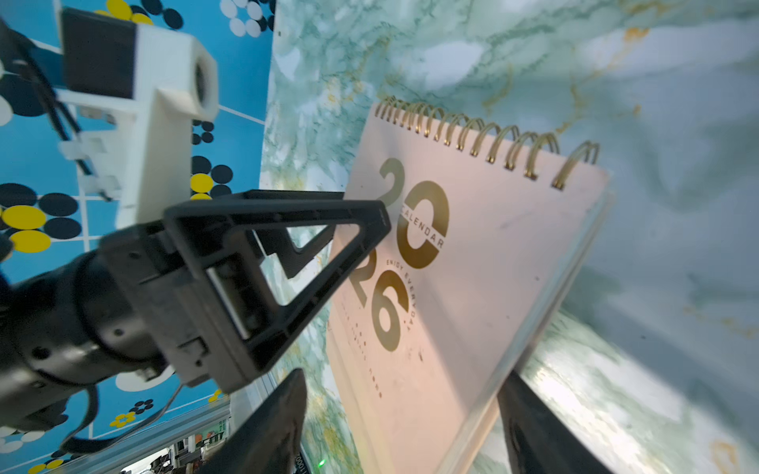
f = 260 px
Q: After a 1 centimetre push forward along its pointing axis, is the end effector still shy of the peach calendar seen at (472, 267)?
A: Yes.
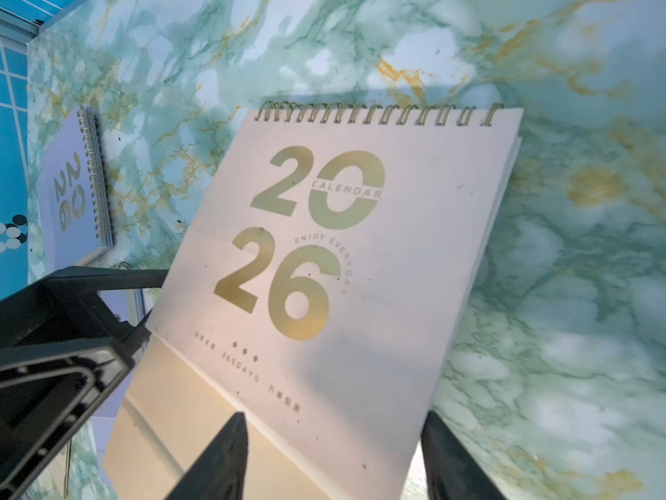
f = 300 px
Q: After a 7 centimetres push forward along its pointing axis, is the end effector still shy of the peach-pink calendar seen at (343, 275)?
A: No.
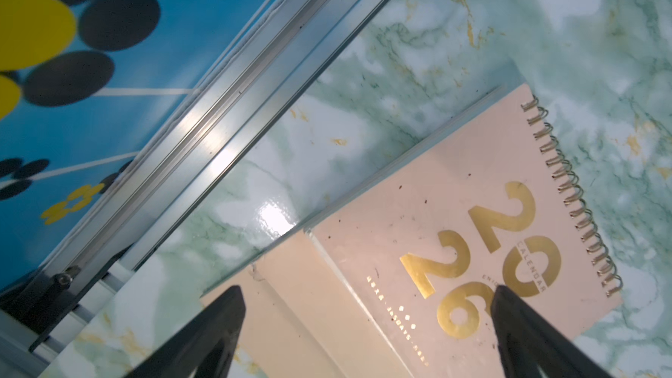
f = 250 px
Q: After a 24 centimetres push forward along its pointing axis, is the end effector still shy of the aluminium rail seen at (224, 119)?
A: No.
